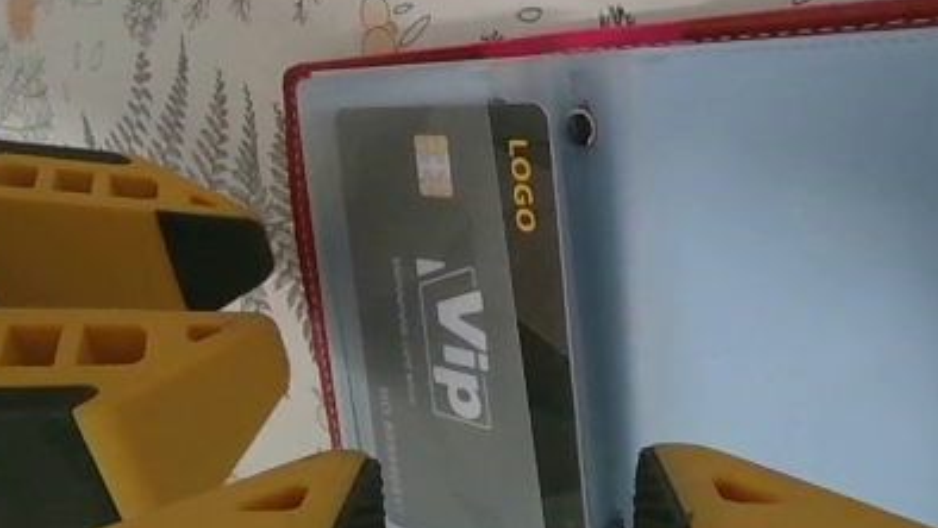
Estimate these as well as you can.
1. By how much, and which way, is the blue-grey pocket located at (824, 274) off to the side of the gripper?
Right: 4.3 cm
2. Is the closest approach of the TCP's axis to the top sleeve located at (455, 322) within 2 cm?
No
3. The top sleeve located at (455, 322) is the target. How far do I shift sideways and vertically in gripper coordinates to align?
Left: 0.9 cm, down: 3.0 cm
